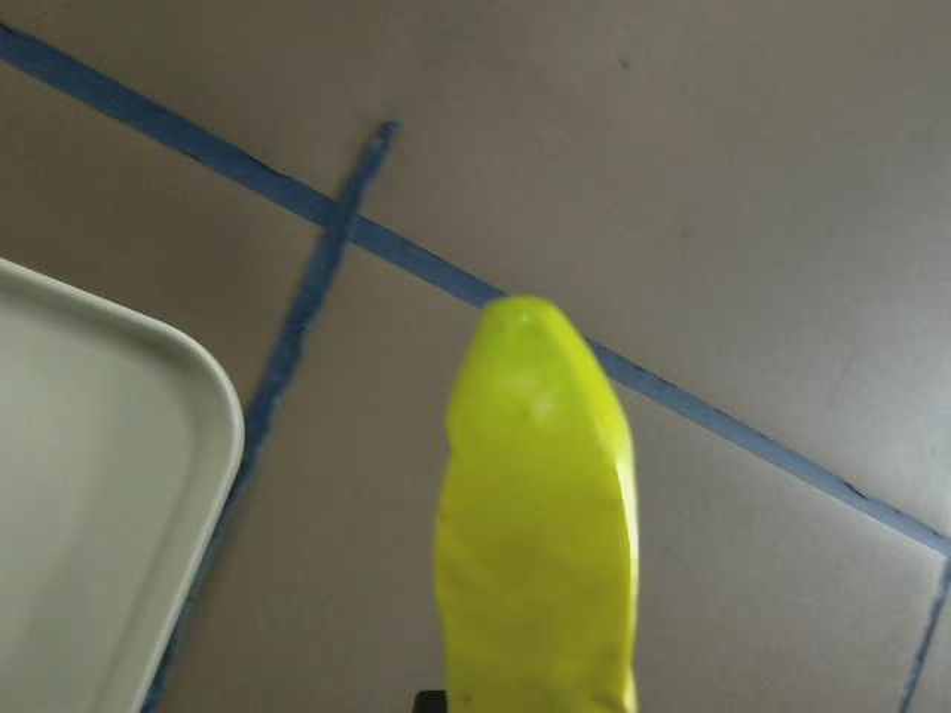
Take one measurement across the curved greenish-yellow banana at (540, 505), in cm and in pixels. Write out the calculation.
Physical span ≈ 3.2 cm
Opposite edges: (440, 505), (635, 505)
Span in the image = 635 - 440 = 195 px
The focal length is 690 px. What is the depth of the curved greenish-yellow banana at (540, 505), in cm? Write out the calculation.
Depth = focal length × physical span / span in the image = 690 × 3.2 / 195 = 11.3 cm
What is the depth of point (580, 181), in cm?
28.0
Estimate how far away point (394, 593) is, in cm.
25.9
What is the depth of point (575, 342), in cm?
12.5
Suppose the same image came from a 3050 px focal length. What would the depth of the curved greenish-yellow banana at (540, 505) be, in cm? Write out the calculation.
Depth = focal length × physical span / span in the image = 3050 × 3.2 / 195 = 50.1 cm
